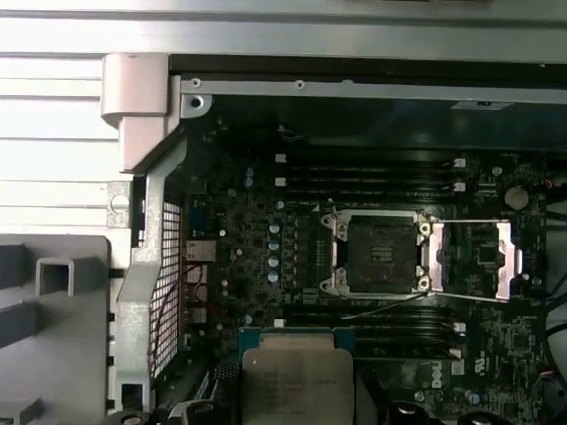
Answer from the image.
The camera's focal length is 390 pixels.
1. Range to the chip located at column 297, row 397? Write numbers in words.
Fifteen centimetres
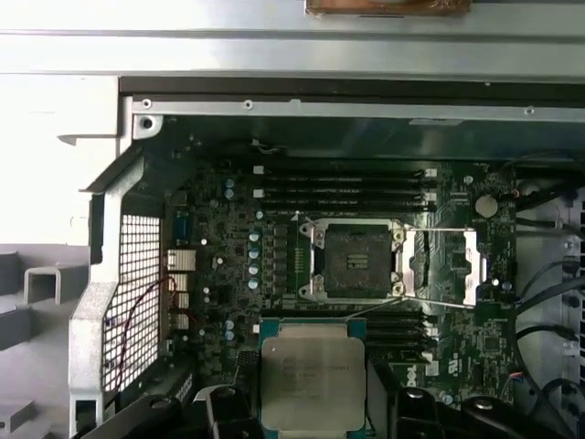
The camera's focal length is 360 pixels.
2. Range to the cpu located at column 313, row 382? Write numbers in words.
Fifteen centimetres
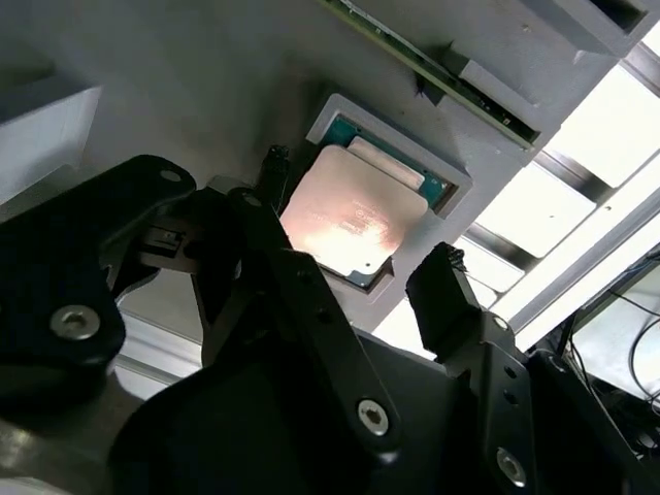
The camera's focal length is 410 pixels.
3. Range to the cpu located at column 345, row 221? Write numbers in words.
Fifteen centimetres
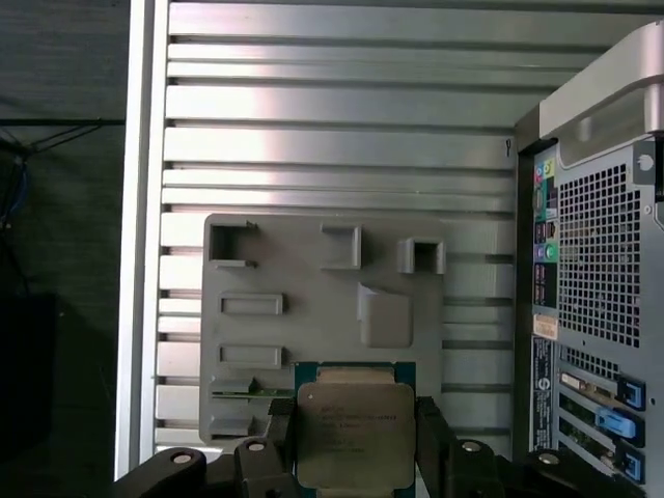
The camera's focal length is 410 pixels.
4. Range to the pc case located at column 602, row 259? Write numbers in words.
Twenty-seven centimetres
